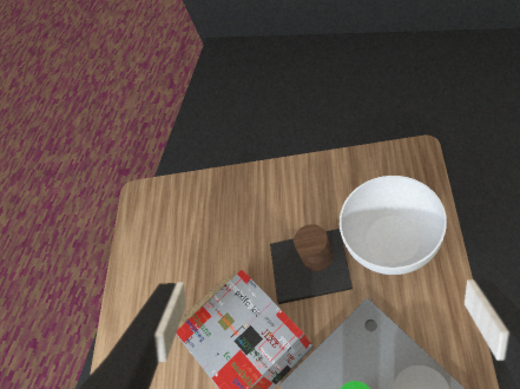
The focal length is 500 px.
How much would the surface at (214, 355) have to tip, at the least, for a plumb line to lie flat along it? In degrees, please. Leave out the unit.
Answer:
90
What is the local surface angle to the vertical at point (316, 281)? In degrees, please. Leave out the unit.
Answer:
90
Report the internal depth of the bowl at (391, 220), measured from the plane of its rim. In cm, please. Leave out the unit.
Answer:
4.8
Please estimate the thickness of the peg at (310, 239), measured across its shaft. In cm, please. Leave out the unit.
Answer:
3.8
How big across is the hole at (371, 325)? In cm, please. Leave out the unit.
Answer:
1.3
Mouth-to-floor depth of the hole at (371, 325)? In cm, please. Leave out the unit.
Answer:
0.7
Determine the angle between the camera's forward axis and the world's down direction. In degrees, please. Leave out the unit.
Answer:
34
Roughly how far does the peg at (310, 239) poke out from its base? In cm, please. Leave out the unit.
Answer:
4.7
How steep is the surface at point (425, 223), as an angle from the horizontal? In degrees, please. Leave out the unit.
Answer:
44
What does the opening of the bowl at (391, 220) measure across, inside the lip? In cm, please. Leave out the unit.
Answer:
10.9
